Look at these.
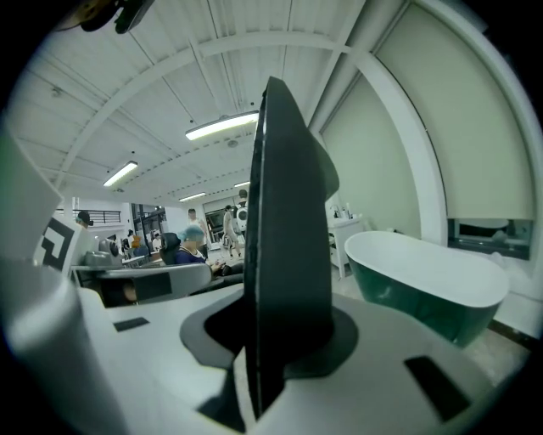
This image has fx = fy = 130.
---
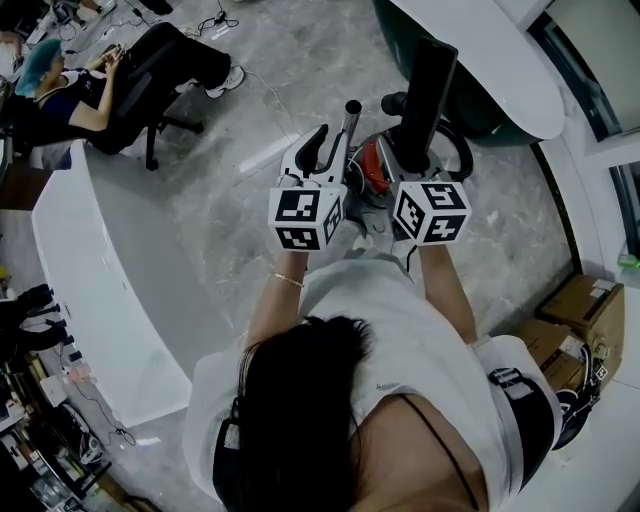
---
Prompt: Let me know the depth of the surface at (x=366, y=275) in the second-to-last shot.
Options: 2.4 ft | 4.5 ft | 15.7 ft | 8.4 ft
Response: 2.4 ft

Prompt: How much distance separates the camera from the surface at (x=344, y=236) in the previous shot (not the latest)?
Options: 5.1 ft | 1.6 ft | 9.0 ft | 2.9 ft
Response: 5.1 ft

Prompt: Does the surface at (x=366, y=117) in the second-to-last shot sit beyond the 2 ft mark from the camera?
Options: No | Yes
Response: Yes

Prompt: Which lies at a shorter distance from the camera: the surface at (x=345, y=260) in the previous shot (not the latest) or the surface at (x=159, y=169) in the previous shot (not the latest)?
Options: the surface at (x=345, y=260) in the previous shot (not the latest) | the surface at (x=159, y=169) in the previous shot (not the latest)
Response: the surface at (x=345, y=260) in the previous shot (not the latest)

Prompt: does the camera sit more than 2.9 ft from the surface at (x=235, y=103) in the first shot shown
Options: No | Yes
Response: Yes

